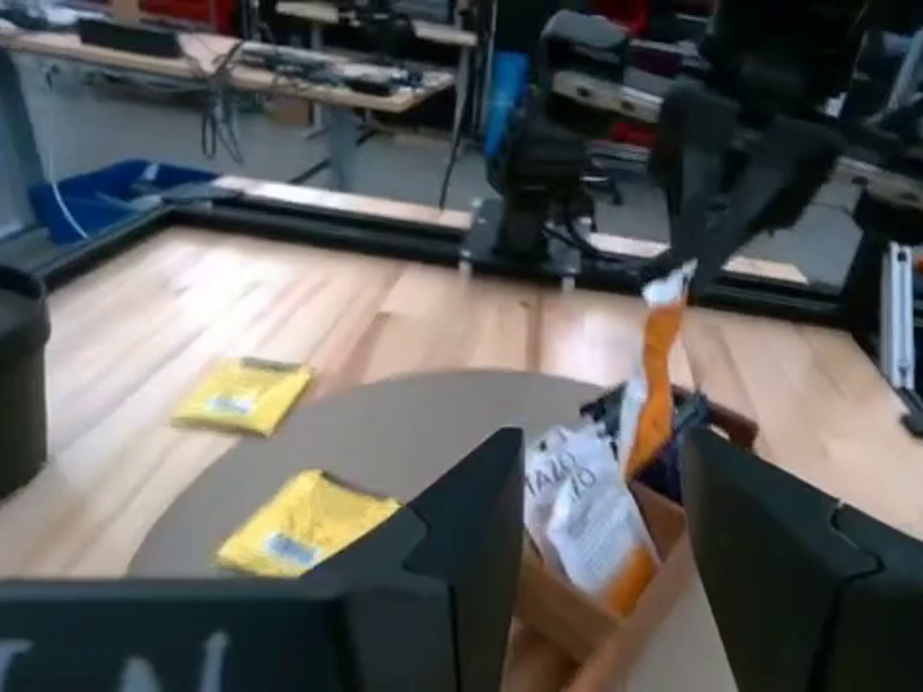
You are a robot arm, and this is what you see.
| lateral and vertical gripper move to the yellow sachet near (320, 516) (mm; positive means right and up) | (-133, -141) |
| the yellow sachet near (320, 516) along-axis offset from the jaw tips (mm) | 185 |
